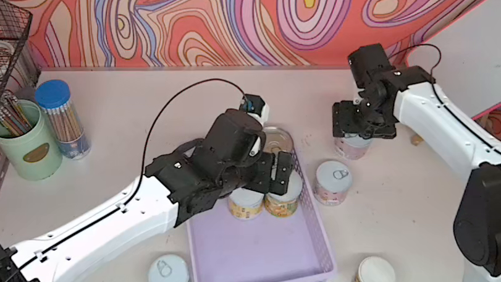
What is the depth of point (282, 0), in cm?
111.4
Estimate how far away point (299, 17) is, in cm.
115.3
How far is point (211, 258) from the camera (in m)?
0.90
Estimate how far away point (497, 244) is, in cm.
52.3
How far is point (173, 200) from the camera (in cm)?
53.4
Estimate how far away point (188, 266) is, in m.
0.82
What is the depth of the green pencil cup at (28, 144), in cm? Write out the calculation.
Edge pixels: (6, 159), (50, 130)
Physical size ≈ 11.1 cm
Size in pixels = √((50 - 6)² + (159 - 130)²) = 53 px
Focal length ≈ 450 px
Distance = focal length · physical size / size in pixels = 450 · 11.1 / 53 = 94.2 cm
